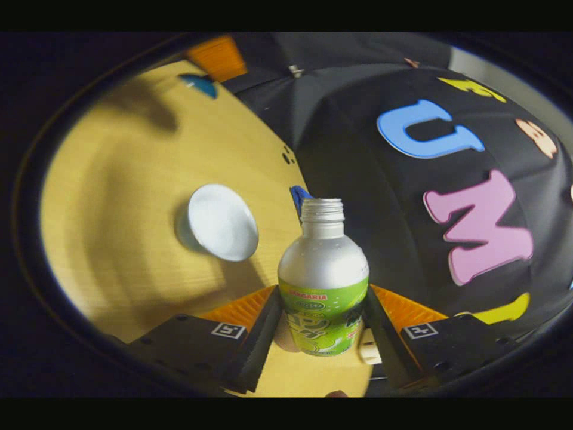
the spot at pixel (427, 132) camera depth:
38.4 cm.
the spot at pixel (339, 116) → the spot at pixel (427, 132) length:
33.6 cm.
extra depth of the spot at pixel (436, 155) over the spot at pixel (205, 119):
12.9 cm.
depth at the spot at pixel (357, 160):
55.2 cm.
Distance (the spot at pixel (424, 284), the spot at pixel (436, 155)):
45.6 cm.
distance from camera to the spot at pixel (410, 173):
43.3 cm.
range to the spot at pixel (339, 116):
57.5 cm.
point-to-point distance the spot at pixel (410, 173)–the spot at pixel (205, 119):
55.4 cm.
